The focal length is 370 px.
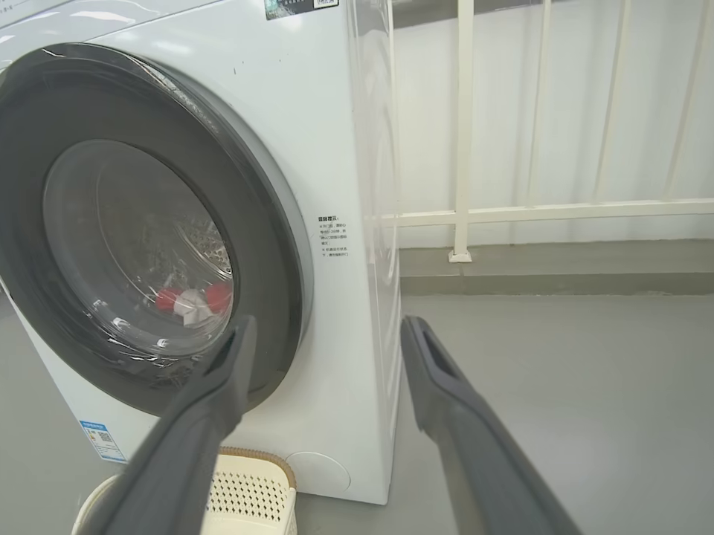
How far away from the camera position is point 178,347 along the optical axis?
1.699 ft

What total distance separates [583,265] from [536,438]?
2.145 ft

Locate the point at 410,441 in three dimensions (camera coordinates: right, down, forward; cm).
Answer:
(9.7, 32.4, 69.1)

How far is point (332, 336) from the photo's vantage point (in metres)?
0.439

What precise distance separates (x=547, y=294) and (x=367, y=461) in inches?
33.38

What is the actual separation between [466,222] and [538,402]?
58.9 cm

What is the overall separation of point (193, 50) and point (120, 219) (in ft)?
0.971

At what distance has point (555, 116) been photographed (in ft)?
3.572

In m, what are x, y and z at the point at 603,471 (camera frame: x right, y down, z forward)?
(0.397, 0.330, 0.619)

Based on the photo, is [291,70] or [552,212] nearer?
[291,70]

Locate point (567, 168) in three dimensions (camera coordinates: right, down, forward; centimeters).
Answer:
(62.2, -29.7, 114.4)

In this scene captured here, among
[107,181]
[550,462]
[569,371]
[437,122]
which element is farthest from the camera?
[437,122]

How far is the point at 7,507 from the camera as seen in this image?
1.978 feet

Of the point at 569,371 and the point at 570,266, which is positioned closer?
the point at 569,371

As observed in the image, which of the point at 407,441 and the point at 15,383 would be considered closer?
the point at 407,441

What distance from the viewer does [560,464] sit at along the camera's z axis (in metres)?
0.636

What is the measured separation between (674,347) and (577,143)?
59.7 centimetres

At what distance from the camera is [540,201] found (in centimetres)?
119.3

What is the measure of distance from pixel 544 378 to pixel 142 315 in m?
0.809

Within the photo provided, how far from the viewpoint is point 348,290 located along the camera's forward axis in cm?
40.9

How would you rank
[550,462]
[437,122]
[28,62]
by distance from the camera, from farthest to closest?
[437,122] > [550,462] > [28,62]

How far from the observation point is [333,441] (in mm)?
517

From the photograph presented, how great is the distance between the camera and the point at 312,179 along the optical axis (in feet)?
1.187
